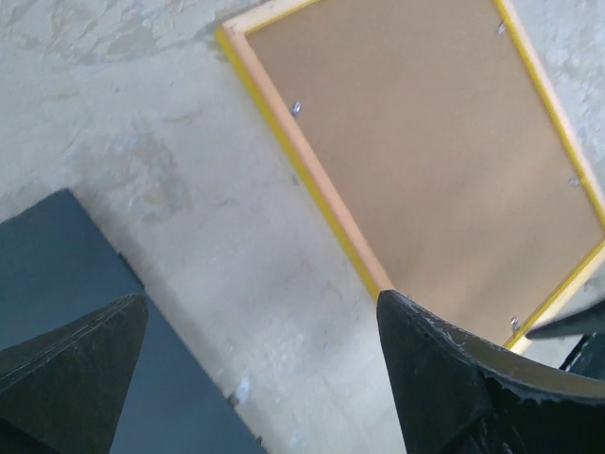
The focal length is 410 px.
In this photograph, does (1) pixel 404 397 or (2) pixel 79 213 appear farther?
(2) pixel 79 213

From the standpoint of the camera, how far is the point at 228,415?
292mm

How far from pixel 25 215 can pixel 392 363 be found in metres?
0.243

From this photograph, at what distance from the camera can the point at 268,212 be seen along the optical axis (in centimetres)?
36.1

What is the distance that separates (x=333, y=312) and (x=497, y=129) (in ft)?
0.957

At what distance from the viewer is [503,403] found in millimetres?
68

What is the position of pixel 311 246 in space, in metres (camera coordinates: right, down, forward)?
(0.008, 0.018, 0.376)

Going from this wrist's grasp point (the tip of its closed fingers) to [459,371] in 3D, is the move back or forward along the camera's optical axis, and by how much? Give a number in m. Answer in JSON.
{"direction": "back", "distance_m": 0.064}

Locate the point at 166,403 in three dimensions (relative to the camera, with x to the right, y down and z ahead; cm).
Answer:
(-9.5, 12.3, 27.6)

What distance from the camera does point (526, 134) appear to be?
0.496 metres

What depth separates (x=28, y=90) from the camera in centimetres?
29.1

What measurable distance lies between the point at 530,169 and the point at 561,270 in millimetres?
127

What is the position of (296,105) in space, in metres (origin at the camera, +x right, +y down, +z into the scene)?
(-0.006, -0.112, 0.375)

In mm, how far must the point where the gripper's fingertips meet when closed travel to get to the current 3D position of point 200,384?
173

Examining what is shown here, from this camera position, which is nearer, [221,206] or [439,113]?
[221,206]

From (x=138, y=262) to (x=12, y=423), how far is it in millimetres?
257

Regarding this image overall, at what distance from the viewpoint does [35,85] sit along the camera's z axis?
293 millimetres

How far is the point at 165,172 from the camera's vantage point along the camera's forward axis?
32.7cm

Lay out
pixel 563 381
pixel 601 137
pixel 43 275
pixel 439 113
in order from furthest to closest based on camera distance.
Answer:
pixel 601 137
pixel 439 113
pixel 43 275
pixel 563 381

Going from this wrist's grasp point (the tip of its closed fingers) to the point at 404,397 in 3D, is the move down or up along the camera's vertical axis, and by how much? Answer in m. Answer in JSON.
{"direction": "down", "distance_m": 0.023}

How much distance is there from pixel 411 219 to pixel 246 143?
0.598 feet

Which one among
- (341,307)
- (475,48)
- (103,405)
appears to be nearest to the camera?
(103,405)

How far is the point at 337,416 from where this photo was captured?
376mm

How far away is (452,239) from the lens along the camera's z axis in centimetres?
43.3

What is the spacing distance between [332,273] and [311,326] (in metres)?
0.052

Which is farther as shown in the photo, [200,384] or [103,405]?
[200,384]

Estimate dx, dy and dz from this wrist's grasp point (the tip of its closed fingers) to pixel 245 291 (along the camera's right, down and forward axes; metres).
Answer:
(-0.035, 0.029, 0.201)
